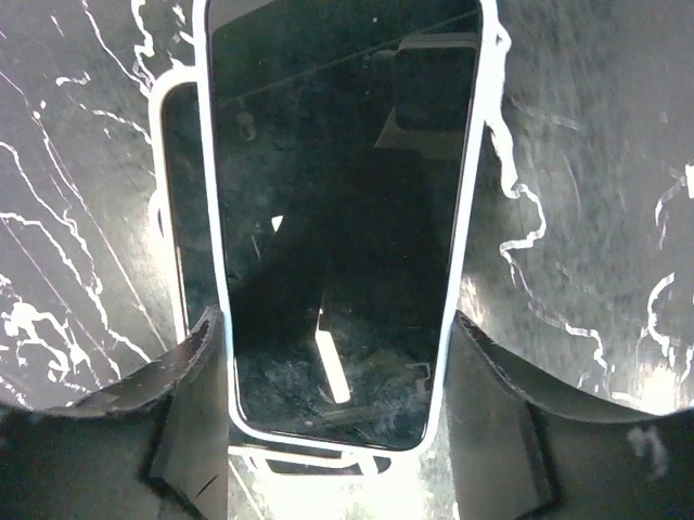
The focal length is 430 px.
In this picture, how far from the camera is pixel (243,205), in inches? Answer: 4.9 inches.
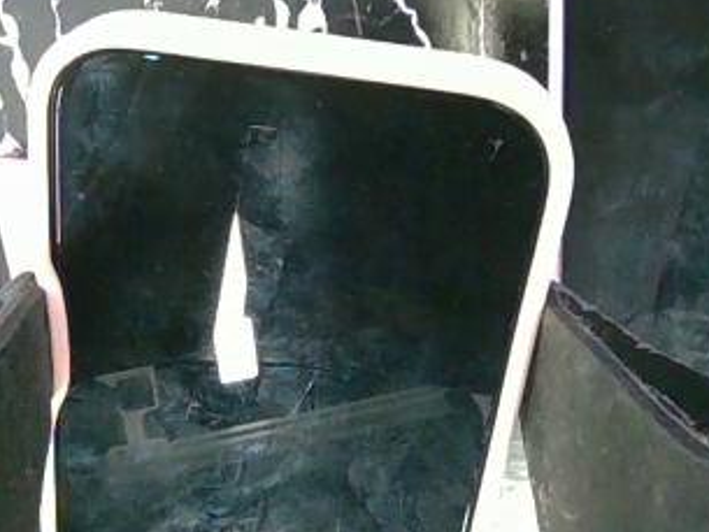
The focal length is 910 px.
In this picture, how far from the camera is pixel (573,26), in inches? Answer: 8.0 inches.
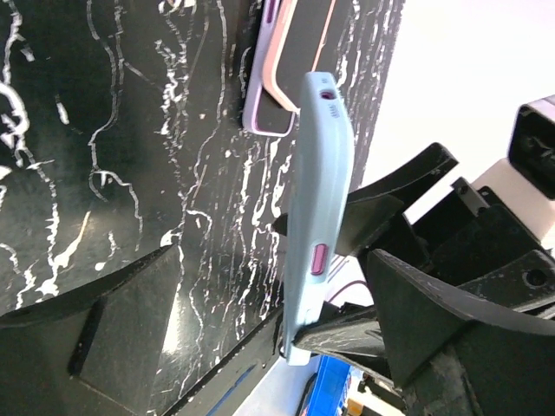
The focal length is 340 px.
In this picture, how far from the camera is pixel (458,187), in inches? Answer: 8.4 inches.
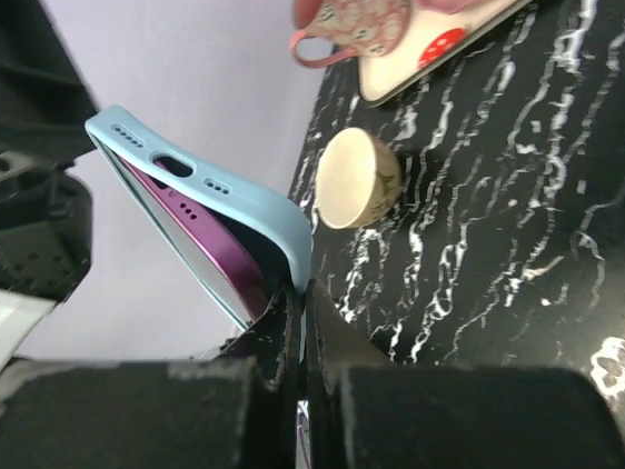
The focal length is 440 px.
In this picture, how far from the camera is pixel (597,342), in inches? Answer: 12.5 inches.
